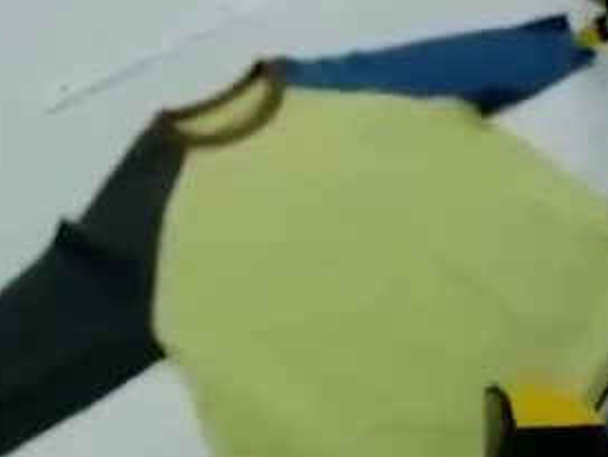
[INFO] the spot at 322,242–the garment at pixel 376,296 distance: 6 centimetres
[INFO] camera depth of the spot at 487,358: 29 centimetres
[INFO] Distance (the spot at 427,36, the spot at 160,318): 43 centimetres
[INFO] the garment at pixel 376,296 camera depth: 32 centimetres
